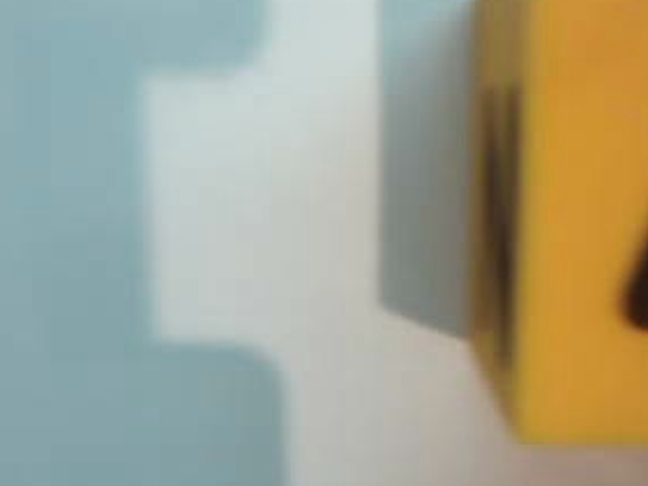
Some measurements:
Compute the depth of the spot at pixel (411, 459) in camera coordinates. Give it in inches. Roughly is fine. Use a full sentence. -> The spot at pixel (411, 459) sits 6 in from the camera.
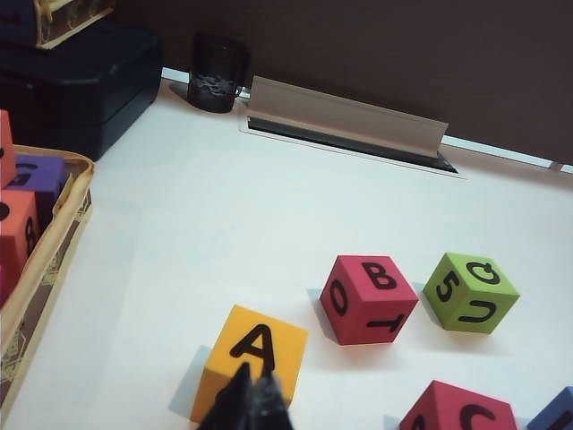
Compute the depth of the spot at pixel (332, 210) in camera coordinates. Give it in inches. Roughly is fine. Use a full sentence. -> The spot at pixel (332, 210) sits 19 in from the camera.
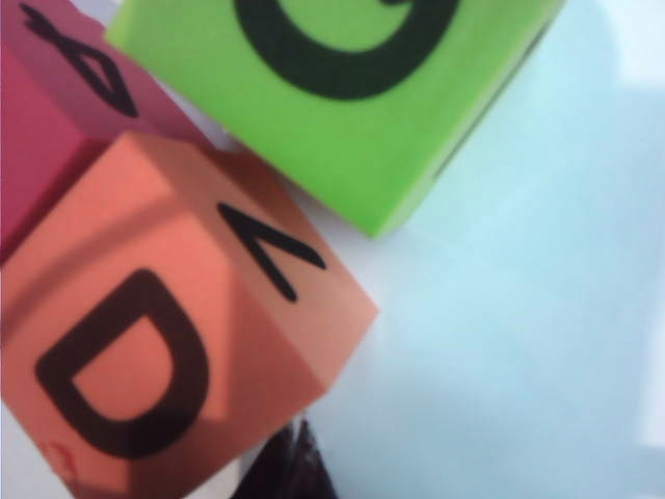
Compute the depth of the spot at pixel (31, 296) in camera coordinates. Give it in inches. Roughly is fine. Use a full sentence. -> The spot at pixel (31, 296) sits 3 in from the camera.
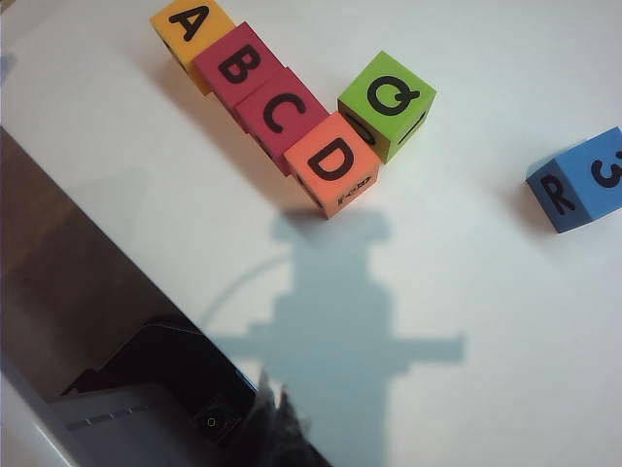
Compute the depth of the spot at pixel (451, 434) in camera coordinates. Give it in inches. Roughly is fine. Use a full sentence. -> The spot at pixel (451, 434) sits 13 in from the camera.
